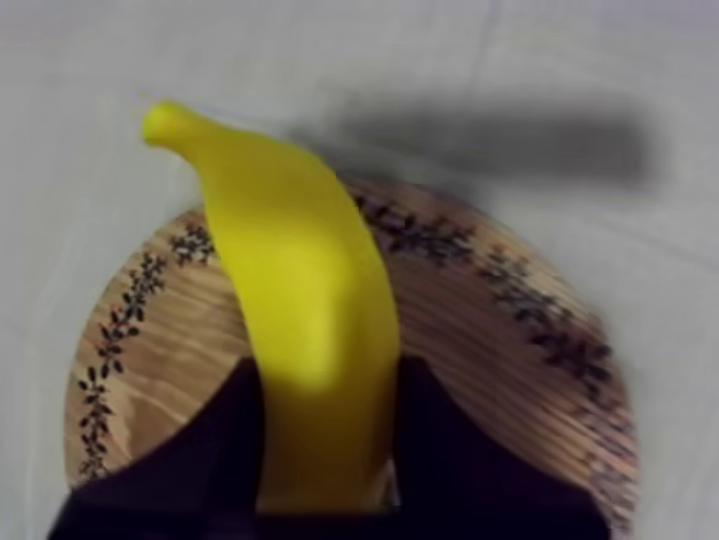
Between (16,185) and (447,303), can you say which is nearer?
(447,303)

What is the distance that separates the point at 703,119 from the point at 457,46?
0.125 m

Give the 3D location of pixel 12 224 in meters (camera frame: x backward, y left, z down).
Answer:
(-0.315, 0.228, -0.030)

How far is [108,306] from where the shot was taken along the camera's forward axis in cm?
28.2

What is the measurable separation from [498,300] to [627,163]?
88 mm

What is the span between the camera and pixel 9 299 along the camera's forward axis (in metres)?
0.314

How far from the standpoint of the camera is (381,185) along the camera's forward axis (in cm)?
24.5

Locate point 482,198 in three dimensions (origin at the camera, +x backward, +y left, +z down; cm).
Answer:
(-24.6, -5.5, -3.2)

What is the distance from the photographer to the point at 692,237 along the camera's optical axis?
0.729ft

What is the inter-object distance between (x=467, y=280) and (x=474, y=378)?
0.043m

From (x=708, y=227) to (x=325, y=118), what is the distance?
0.190 m

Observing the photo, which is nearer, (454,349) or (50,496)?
(454,349)

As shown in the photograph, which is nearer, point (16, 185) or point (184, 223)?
point (184, 223)

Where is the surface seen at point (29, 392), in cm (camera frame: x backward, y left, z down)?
(-30.9, 21.3, 7.9)

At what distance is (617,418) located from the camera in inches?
8.56

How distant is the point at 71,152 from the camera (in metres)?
0.303

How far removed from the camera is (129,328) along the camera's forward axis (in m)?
0.280

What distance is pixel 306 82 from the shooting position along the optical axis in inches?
10.48

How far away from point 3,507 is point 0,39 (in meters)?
0.344

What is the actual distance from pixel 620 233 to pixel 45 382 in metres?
0.334

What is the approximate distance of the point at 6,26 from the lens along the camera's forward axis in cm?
32.6
